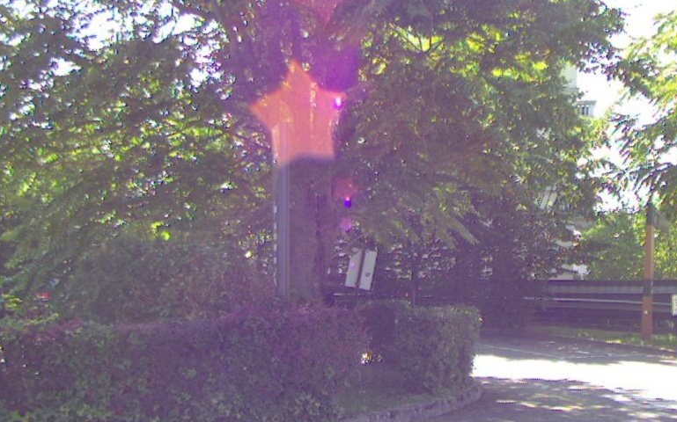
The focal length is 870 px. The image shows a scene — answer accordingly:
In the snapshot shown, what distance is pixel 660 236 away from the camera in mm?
31142

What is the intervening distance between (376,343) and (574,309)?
15.8 metres

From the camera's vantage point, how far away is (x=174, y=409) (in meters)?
6.70

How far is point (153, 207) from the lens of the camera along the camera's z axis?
12473mm

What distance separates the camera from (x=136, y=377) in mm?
6694

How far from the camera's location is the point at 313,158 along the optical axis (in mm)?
10212

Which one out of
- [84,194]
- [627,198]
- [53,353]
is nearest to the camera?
[53,353]

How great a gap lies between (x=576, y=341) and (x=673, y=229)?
499 inches

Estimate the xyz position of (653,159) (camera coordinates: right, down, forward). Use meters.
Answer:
(9.48, -1.47, 26.10)

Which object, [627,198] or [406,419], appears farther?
[627,198]

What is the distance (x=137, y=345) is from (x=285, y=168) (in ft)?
13.8

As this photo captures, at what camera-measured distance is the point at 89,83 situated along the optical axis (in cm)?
918

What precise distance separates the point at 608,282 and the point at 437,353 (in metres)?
18.9

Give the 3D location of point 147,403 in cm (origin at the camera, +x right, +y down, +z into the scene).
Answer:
(-150, 145, 672)

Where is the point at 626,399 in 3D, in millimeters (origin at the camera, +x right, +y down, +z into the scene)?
(3588, 2252, 10544)

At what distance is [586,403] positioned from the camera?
10115 millimetres

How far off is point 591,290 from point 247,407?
73.4 feet

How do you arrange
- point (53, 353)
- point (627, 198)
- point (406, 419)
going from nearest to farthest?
point (53, 353) < point (406, 419) < point (627, 198)

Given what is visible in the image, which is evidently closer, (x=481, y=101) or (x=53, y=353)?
(x=53, y=353)

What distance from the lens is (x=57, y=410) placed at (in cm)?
657

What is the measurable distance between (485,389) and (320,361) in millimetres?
4492

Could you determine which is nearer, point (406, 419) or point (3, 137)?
point (406, 419)

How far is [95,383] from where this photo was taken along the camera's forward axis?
6.65 metres
